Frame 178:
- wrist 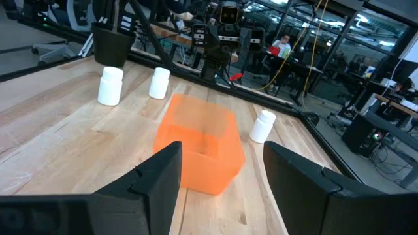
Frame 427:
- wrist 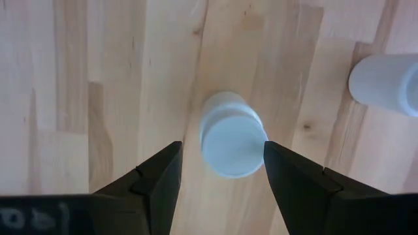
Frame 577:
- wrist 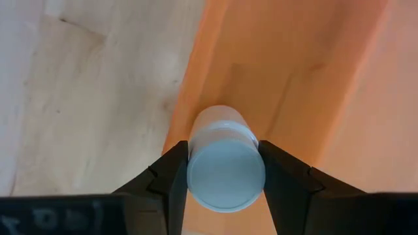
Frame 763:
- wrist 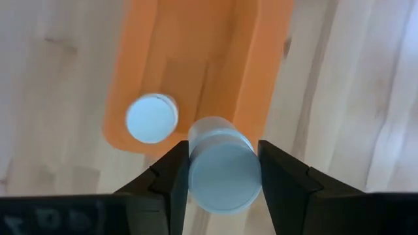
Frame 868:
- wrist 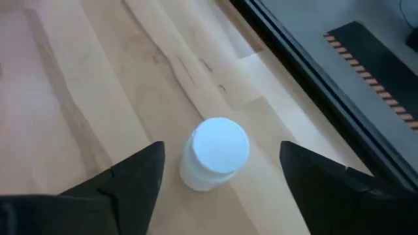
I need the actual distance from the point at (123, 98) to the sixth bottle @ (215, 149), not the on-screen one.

Approx. 0.4 feet

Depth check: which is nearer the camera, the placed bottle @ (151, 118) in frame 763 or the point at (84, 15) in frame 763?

The placed bottle @ (151, 118) in frame 763

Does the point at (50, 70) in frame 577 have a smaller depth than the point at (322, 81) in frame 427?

Yes

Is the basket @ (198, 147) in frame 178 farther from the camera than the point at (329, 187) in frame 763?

Yes

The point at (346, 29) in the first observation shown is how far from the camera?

Approx. 12.5 feet

